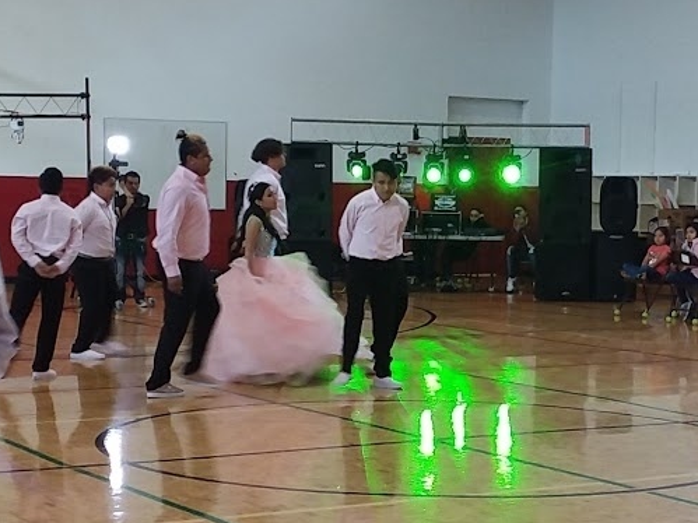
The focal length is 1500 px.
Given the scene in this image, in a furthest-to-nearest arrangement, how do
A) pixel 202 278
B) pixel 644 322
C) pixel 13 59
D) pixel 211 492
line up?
pixel 13 59 → pixel 644 322 → pixel 202 278 → pixel 211 492

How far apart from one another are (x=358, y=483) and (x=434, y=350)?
6.06 metres

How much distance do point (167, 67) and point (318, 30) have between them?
2354 millimetres

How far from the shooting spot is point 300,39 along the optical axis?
21.5 metres

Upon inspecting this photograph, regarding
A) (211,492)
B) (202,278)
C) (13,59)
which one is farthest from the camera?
(13,59)

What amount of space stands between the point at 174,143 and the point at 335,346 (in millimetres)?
10746

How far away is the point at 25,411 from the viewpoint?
8840 mm

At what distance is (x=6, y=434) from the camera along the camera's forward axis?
316 inches

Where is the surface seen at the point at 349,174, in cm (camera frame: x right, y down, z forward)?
(1, -126, 2185)

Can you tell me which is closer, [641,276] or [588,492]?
[588,492]

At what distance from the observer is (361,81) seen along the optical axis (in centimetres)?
2195

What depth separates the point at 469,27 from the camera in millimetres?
22619

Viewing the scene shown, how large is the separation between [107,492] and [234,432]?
5.45 ft

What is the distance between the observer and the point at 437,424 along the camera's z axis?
8.45 meters

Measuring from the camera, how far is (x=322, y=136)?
71.2ft

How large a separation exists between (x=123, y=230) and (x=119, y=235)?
8 cm

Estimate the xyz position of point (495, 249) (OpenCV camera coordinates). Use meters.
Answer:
(2.16, -0.17, 22.01)

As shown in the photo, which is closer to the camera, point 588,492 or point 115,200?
point 588,492

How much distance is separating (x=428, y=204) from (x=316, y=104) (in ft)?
8.02

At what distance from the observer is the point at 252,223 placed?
1004 centimetres

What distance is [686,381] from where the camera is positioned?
10.6 m

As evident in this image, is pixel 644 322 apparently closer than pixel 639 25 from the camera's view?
Yes

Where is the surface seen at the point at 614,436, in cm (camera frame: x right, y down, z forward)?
(144, 95, 805)
